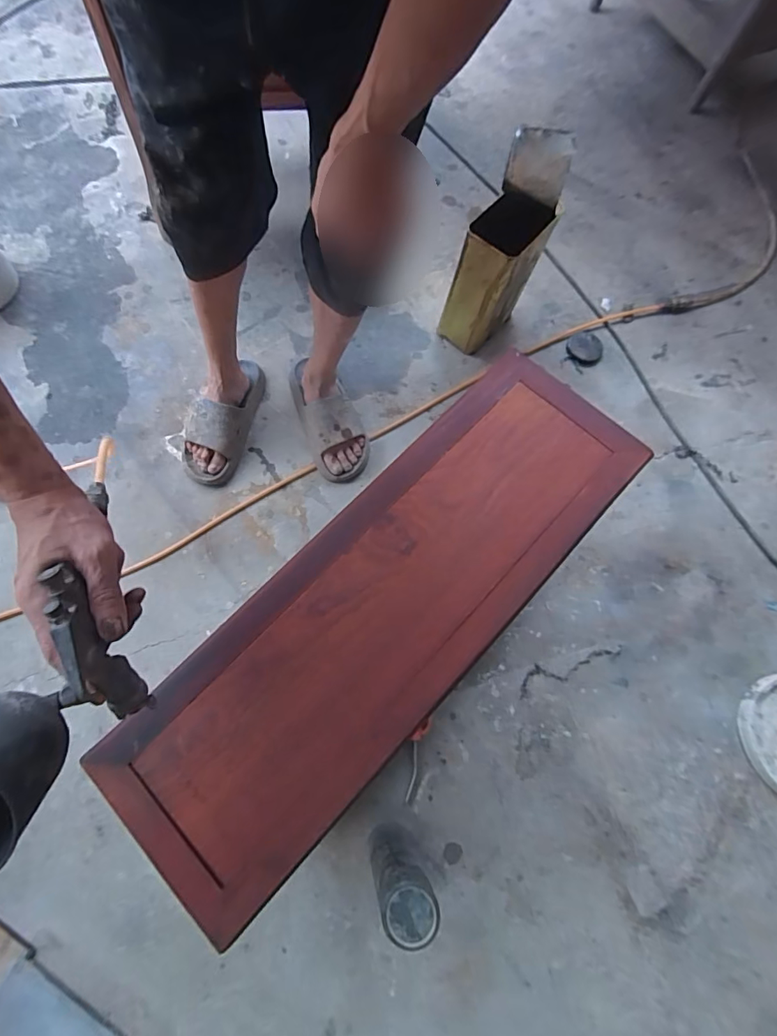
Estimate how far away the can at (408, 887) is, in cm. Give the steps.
Opposite edges: (391, 824), (416, 951)
Actual size: about 17.7 cm
Size in the image = sqrt((416 - 391)^2 + (951 - 824)^2) = 129 px
Focal length: about 470 px
Depth = focal length * actual size / size in the image = 470 * 17.7 / 129 = 64.5 cm
